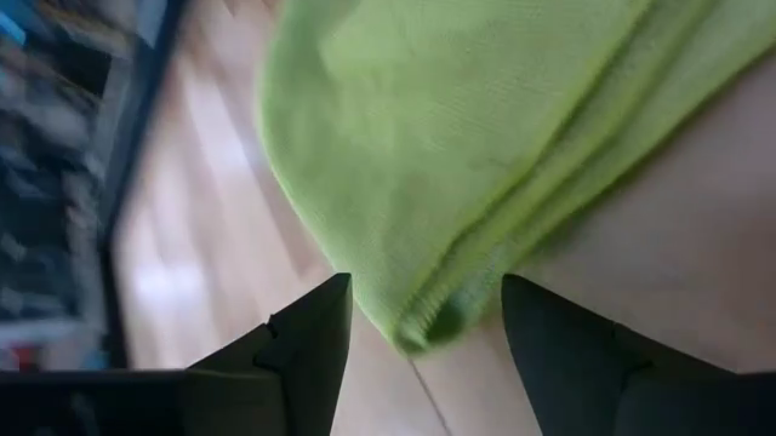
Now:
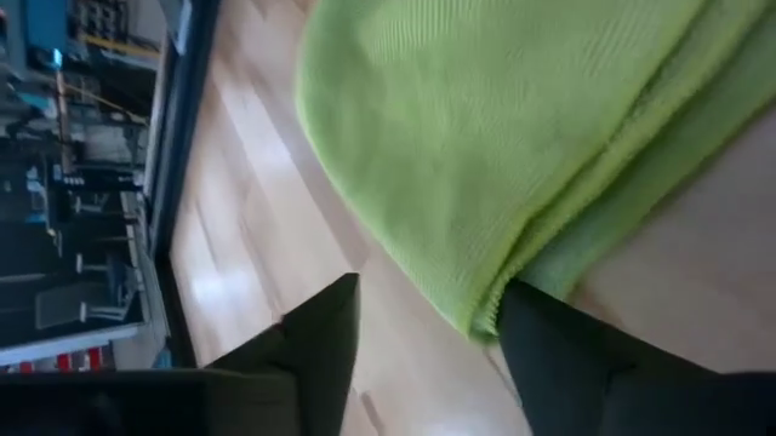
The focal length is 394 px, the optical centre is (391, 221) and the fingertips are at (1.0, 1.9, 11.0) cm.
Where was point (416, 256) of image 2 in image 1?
[349, 264]
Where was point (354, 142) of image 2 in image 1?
[305, 147]
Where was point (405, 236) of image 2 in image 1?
[342, 240]
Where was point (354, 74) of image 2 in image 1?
[307, 81]
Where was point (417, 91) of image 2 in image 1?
[369, 107]
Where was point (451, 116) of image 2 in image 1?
[397, 134]
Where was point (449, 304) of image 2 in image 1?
[378, 310]
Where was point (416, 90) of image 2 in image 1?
[368, 106]
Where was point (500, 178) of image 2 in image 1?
[436, 194]
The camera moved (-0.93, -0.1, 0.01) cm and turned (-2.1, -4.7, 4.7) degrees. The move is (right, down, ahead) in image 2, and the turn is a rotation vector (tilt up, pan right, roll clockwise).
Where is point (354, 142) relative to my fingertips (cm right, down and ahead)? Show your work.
Match in image 1: (305, 147)
Lens distortion: small
Corrected for the turn = (305, 147) rotated by (2.1, 4.7, -4.7) degrees = (332, 139)
Parallax in x = 332 - 354 = -22 px
Pixels from centre = 332 - 391 = -59 px
Depth = (focal length * move right - pixels from centre * move ahead) / parallax = (394 * (-0.93) - (-59) * 0.01) / (-22) = (-366.42 - (-0.59)) / (-22) = -365.83 / (-22) = 16.6 cm
Right of the camera = (x - centre x) * depth / focal length = (354 - 391) * 16.6 / 394 = -1.6 cm
Down from the camera = (y - centre y) * depth / focal length = (142 - 221) * 16.6 / 394 = -3.3 cm
Offset = (right, down, depth) - fingertips = (-1.6, -3.3, 16.6) - (1.0, 1.9, 11.0) = (-2.6, -5.2, 5.6) cm
Between the fingers? no
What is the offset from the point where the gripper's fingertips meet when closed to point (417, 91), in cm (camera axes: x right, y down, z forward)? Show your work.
Match in image 1: (369, 107)
Lens distortion: small
Corrected for the turn = (369, 107) rotated by (2.1, 4.7, -4.7) degrees = (391, 92)
Parallax in x = 391 - 417 = -26 px
Pixels from centre = 391 - 391 = 0 px
Depth = (focal length * move right - pixels from centre * move ahead) / parallax = (394 * (-0.93) - 0 * 0.01) / (-26) = (-366.42 - 0) / (-26) = -366.42 / (-26) = 14.1 cm
Right of the camera = (x - centre x) * depth / focal length = (417 - 391) * 14.1 / 394 = 0.9 cm
Down from the camera = (y - centre y) * depth / focal length = (91 - 221) * 14.1 / 394 = -4.7 cm
Offset = (right, down, depth) - fingertips = (0.9, -4.7, 14.1) - (1.0, 1.9, 11.0) = (-0.1, -6.6, 3.1) cm
Between the fingers? no
